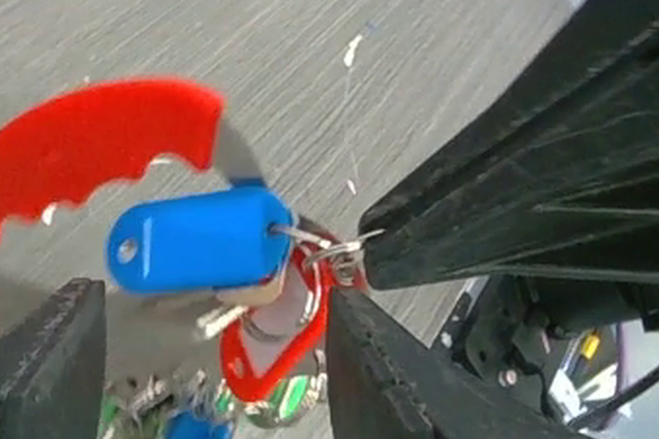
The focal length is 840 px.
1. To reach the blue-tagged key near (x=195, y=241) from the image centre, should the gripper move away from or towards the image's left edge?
towards
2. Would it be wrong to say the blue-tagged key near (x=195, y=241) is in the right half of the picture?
yes
